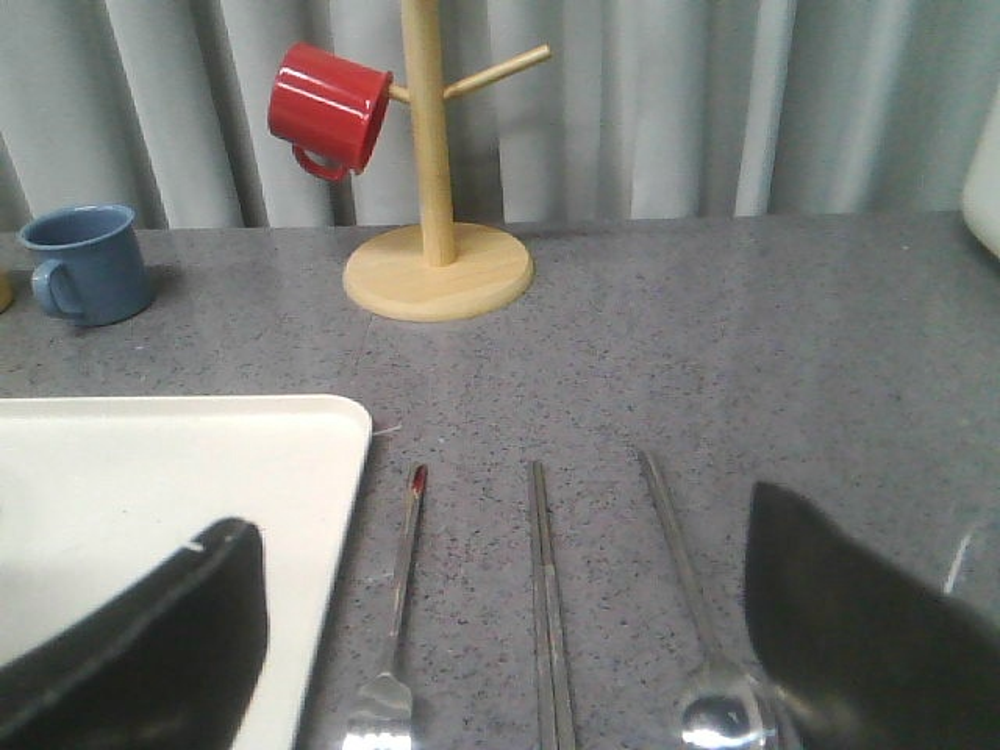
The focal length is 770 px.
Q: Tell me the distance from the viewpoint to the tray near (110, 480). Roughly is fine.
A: 16 inches
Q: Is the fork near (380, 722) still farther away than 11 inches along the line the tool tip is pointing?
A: No
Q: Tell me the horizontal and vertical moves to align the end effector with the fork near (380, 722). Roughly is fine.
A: Left by 2 inches, down by 7 inches
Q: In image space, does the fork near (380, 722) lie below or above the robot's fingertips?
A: Below
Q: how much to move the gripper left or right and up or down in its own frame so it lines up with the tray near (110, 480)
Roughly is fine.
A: Left by 8 inches, down by 5 inches
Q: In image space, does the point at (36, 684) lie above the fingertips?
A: No
